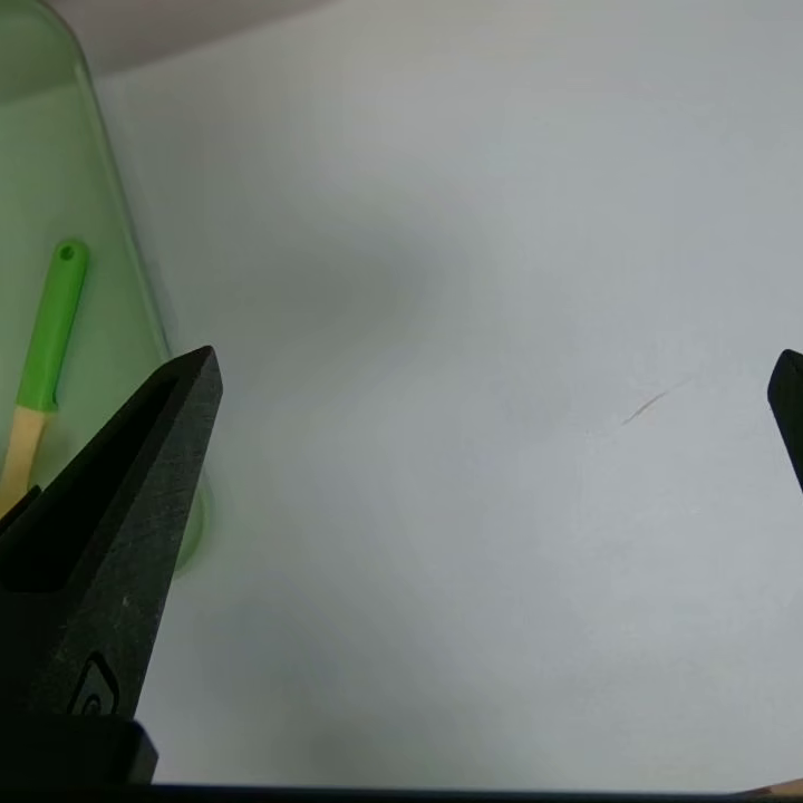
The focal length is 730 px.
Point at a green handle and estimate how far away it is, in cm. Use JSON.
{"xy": [69, 254], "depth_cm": 32.4}
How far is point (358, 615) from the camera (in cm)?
33.8
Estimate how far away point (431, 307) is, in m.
0.324
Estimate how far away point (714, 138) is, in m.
0.313
